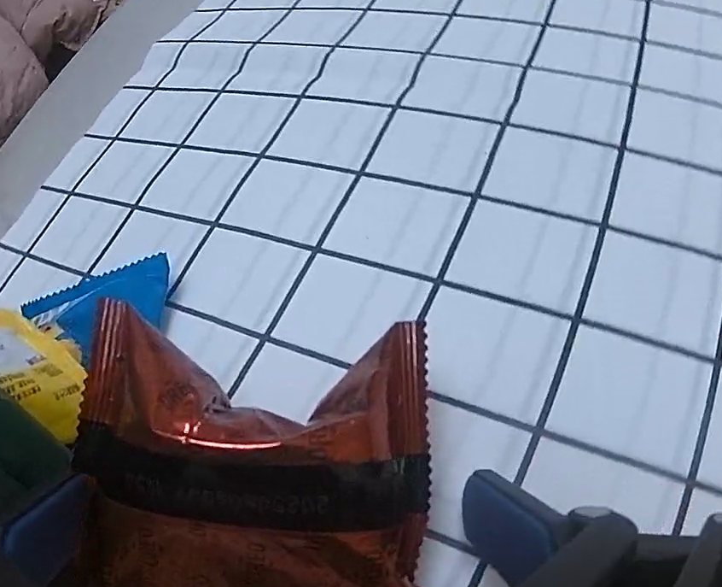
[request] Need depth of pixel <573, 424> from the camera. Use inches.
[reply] 6.8 in
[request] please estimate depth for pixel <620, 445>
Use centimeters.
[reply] 16.6 cm
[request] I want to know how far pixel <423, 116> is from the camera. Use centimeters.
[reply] 25.7 cm
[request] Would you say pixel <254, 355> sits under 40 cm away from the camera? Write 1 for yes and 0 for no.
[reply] 1
